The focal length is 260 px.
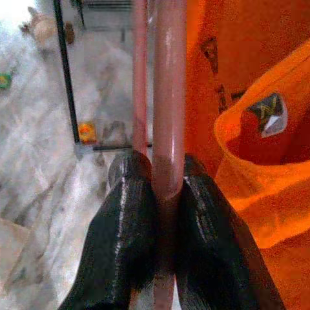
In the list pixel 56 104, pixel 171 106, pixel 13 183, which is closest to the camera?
pixel 171 106

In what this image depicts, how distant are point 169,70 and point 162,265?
0.054 metres

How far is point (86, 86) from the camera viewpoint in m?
0.990

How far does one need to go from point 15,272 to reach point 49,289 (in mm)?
101

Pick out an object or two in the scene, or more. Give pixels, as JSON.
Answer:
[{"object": "translucent red hanger", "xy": [169, 97]}]

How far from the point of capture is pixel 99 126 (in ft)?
2.973

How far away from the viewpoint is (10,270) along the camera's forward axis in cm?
66.0

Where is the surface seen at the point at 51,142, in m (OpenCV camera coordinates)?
(-0.348, -0.042, 0.855)

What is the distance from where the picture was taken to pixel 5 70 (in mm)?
983

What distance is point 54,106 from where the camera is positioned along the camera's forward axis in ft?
3.044

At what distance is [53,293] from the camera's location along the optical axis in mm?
649

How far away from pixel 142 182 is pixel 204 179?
0.017 meters

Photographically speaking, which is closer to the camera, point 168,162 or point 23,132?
point 168,162

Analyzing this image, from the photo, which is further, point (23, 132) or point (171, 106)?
point (23, 132)

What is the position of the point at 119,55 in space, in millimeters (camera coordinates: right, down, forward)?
(-153, -424, 1097)

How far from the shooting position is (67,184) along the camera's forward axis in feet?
2.599

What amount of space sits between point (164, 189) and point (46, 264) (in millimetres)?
730

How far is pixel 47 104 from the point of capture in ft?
3.037
